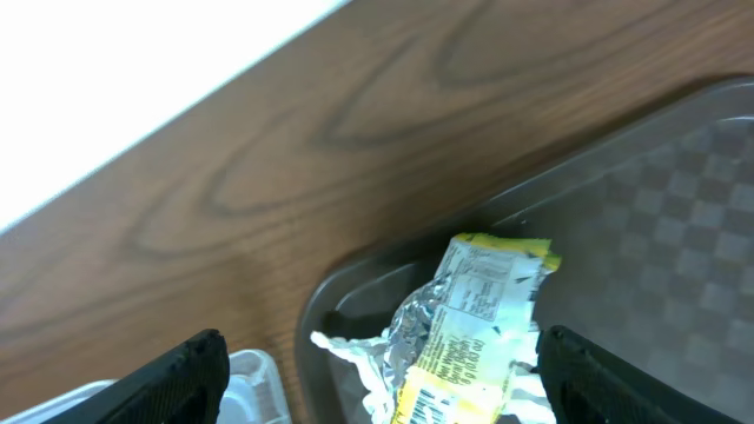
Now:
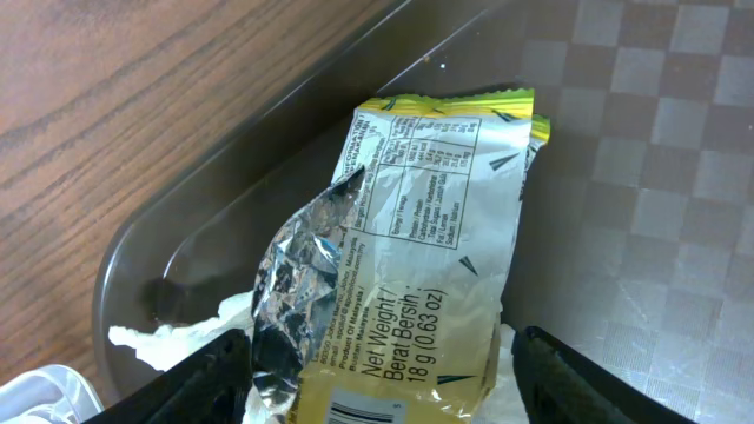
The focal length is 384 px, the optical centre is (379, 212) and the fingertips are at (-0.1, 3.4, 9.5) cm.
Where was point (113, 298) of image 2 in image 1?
[310, 315]
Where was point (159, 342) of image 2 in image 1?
[341, 345]
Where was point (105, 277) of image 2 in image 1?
[310, 301]
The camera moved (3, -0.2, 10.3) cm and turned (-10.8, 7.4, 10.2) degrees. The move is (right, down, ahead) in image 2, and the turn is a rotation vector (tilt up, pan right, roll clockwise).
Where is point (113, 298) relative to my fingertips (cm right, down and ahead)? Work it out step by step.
Match in image 1: (310, 315)
Lens distortion: small
Without the rotation = (310, 315) rotated by (10.8, -7.4, -10.2) degrees = (274, 257)
Disparity in x = 274 - 113 = 161 px
Pixels from centre = 274 - 379 = -105 px
Depth = (focal length · move right - pixels from centre · move ahead) / disparity = (384 · 3 - (-105) · 10.3) / 161 = (1152 - (-1081.5)) / 161 = 2233.5 / 161 = 13.9 cm
Right of the camera ≈ -9.8 cm
Down from the camera ≈ 3.2 cm
From the fingertips = (right, down, depth) - fingertips = (-9.8, 3.2, 13.9) - (-0.1, 3.4, 9.5) = (-9.7, -0.2, 4.4) cm
Between the fingers? no
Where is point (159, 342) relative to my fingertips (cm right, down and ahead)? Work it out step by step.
Match in image 1: (341, 345)
Lens distortion: small
Without the rotation = (341, 345) rotated by (10.8, -7.4, -10.2) degrees = (311, 279)
Disparity in x = 311 - 159 = 152 px
Pixels from centre = 311 - 379 = -68 px
Depth = (focal length · move right - pixels from centre · move ahead) / disparity = (384 · 3 - (-68) · 10.3) / 152 = (1152 - (-700.4)) / 152 = 1852.4 / 152 = 12.2 cm
Right of the camera = (x - centre x) · depth / focal length = (159 - 379) · 12.2 / 384 = -7.0 cm
Down from the camera = (y - centre y) · depth / focal length = (342 - 212) · 12.2 / 384 = 4.1 cm
From the fingertips = (right, down, depth) - fingertips = (-7.0, 4.1, 12.2) - (-0.1, 3.4, 9.5) = (-6.9, 0.7, 2.7) cm
Between the fingers? no
